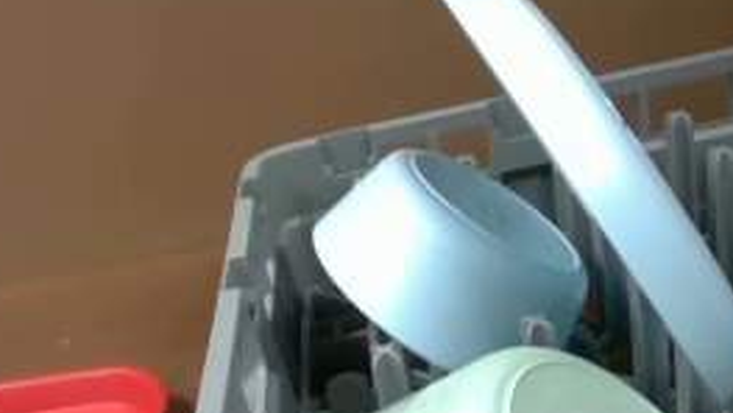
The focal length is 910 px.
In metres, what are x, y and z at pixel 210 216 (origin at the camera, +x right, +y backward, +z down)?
(-0.109, -0.632, 0.007)

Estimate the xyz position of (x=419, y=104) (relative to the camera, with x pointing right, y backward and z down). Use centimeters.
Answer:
(3.4, -59.6, -6.6)

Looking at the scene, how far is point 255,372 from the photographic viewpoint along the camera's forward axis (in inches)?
13.17

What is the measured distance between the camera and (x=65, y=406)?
0.478 metres

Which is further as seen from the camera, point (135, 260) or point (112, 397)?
point (135, 260)

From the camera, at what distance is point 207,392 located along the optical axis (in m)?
0.291

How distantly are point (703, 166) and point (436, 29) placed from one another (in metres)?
0.197

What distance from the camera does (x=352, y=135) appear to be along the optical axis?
49.1 cm

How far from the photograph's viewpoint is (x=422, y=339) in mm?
330

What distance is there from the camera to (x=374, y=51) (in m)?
0.582

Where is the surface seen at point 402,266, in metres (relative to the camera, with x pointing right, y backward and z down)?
(0.013, -0.335, 0.022)

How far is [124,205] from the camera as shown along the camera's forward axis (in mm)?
630

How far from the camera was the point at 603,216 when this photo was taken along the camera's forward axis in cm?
25.9

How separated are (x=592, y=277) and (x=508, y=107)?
0.339 feet

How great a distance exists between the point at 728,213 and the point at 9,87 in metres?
0.449

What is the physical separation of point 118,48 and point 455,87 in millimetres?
219

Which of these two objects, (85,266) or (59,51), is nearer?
(59,51)

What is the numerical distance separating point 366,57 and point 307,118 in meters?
0.057

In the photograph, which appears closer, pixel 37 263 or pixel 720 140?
pixel 720 140

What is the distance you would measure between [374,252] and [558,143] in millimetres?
101

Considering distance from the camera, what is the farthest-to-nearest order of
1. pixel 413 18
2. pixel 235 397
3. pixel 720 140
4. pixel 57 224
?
pixel 57 224 → pixel 413 18 → pixel 720 140 → pixel 235 397

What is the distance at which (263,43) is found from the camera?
58.3 cm

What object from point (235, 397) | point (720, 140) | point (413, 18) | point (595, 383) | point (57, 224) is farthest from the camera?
point (57, 224)
